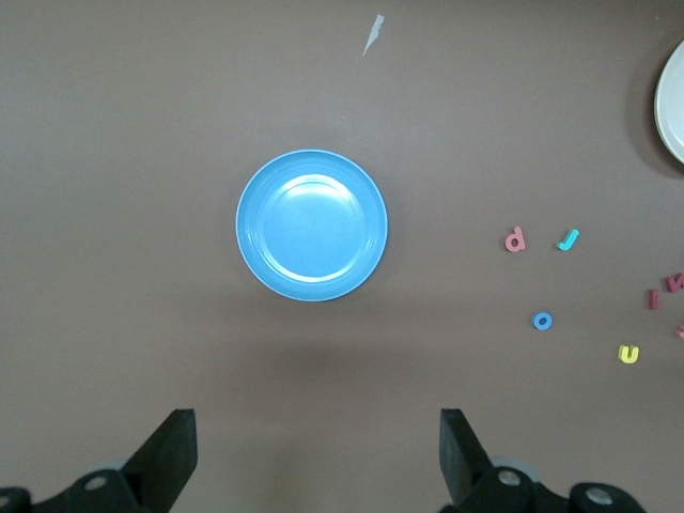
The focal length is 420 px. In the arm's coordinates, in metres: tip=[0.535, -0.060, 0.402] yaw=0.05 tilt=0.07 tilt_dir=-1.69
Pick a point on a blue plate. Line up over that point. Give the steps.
Blue plate: pixel (312, 214)
Where the gripper would land: (341, 259)
Offset right in the picture ≈ -0.038 m
Offset up in the picture ≈ 0.061 m
Picture right, in the arm's axes = (cos(yaw), sin(yaw)) = (cos(0.05), sin(0.05)) = (0.999, 0.050)
Picture up, in the arm's axes = (-sin(yaw), cos(yaw)) = (-0.050, 0.999)
Move = offset right × picture right + offset up × picture up = -0.038 × (0.999, 0.050) + 0.061 × (-0.050, 0.999) = (-0.041, 0.059) m
Goal = tip + move = (0.535, -0.060) + (-0.041, 0.059) = (0.494, -0.001) m
Length of the move = √((-0.041)² + 0.059²) = 0.072 m
Lined up already (within 0.02 m)? 0.072 ≥ 0.02, so no
